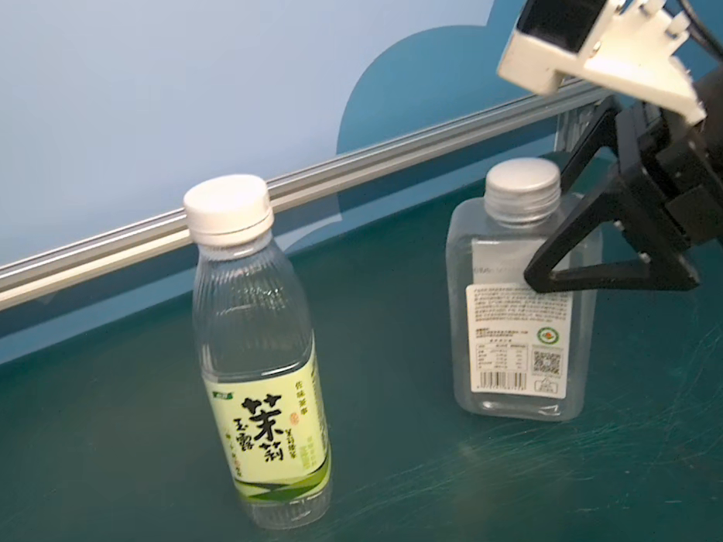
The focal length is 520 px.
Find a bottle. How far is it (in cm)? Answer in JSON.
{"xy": [254, 331], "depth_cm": 23.1}
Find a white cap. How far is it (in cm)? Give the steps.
Position in the image: (228, 205)
Endpoints: (186, 219), (270, 203)
Span in pixels = √((270 - 186)² + (219 - 203)²) = 86 px
Real span ≈ 3.5 cm
Depth = focal length × real span / span in pixels = 520 × 3.5 / 86 = 21.2 cm
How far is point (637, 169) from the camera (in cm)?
23.8
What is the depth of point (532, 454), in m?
0.34
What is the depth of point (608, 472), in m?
0.32
